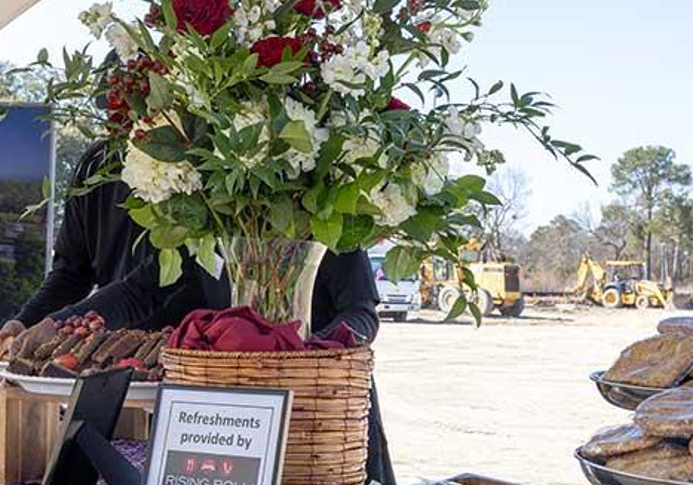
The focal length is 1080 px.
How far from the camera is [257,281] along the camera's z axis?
1.34 metres

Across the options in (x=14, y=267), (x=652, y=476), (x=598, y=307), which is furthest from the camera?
(x=598, y=307)

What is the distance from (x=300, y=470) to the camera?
1231mm

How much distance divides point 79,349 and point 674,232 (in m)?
11.7

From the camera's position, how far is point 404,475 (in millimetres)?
5859

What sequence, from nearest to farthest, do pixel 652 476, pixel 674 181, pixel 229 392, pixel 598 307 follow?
pixel 652 476 < pixel 229 392 < pixel 674 181 < pixel 598 307

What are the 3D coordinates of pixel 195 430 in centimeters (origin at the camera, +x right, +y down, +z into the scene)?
(-16, 20, 115)

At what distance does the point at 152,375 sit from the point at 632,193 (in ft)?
41.9

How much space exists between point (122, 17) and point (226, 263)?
0.33m

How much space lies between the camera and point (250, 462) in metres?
1.10

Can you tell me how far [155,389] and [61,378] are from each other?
134 mm

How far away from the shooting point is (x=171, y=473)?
1.14 metres

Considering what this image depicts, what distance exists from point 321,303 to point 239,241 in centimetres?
94

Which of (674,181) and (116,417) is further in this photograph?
(674,181)

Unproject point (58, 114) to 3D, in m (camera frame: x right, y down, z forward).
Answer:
(-0.37, -0.16, 1.42)

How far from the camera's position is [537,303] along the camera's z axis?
1994 centimetres

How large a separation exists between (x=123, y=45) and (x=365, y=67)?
33 cm

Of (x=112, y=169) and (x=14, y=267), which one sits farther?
(x=14, y=267)

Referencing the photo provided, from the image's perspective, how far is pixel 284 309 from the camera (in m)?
1.34

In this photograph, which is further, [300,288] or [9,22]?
[9,22]

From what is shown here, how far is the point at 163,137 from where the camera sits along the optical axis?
47.3 inches

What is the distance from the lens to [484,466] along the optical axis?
6022mm

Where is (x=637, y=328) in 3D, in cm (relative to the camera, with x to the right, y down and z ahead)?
(439, 130, 1610)
